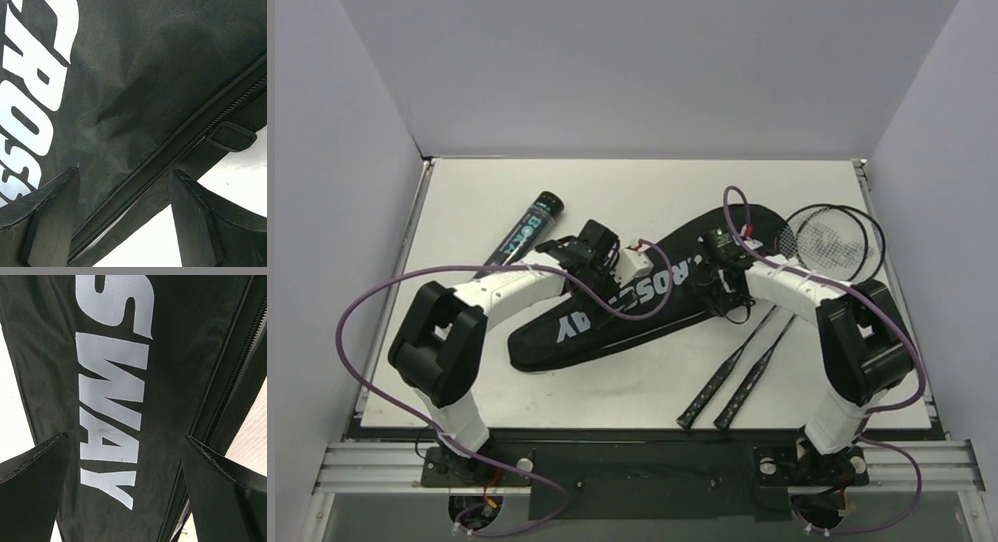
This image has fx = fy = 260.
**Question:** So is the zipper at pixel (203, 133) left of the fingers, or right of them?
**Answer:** right

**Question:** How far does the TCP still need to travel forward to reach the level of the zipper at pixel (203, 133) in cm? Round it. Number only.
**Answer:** 1

